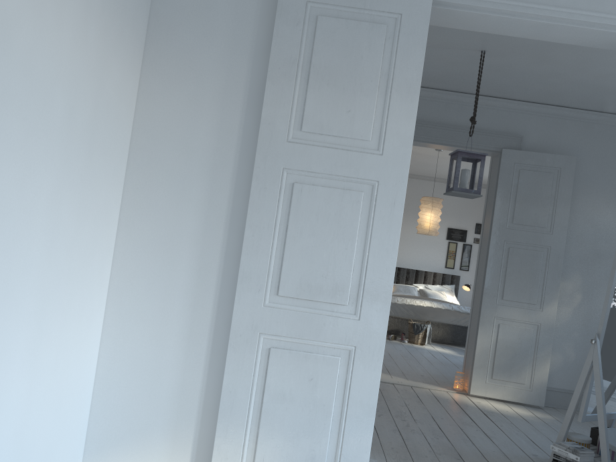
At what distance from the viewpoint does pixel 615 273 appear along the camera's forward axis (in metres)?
3.48

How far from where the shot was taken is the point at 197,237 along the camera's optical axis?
8.66ft

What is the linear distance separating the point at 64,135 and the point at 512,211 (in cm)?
449

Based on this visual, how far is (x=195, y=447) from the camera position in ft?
8.56

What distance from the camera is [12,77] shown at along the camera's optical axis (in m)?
1.62

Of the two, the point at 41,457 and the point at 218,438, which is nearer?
the point at 41,457

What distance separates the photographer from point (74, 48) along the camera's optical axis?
6.49 ft

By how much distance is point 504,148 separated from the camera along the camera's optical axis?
5588 mm

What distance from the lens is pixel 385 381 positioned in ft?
18.5

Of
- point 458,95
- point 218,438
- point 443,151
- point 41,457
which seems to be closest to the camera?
point 41,457

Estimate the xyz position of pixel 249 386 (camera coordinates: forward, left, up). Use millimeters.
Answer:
(2541, 251, -667)

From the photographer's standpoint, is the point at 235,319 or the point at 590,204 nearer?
the point at 235,319

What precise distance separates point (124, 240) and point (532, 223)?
13.4 ft

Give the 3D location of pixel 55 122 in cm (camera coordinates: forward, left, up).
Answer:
(192, 81, 35)

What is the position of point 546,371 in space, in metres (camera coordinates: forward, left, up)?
(5.42, -2.19, -1.29)

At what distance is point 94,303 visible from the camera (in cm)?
249

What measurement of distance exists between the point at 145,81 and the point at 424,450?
8.92ft

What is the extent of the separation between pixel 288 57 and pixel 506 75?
2966 mm

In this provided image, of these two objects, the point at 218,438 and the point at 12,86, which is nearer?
the point at 12,86

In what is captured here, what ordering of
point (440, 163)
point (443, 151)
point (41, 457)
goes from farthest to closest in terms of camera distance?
point (440, 163)
point (443, 151)
point (41, 457)

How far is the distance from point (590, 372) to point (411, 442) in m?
1.19

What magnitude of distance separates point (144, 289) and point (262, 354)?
60cm

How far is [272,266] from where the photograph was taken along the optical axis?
2.56 metres
